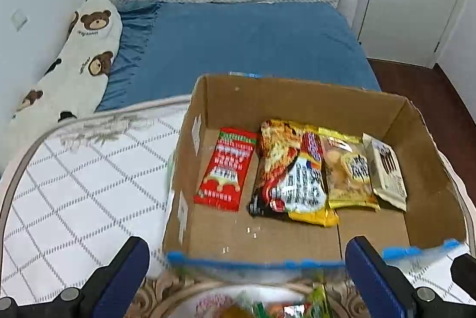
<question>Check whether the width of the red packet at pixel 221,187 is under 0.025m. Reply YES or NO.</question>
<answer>NO.</answer>
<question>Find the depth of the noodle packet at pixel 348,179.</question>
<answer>I'd estimate 34.8cm.</answer>
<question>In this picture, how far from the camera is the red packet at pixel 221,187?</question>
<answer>I'd say 35.0cm.</answer>
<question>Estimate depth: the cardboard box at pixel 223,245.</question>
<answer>That's 31.4cm.</answer>
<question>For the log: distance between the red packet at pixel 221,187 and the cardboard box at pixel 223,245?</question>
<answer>The distance is about 7.8cm.</answer>
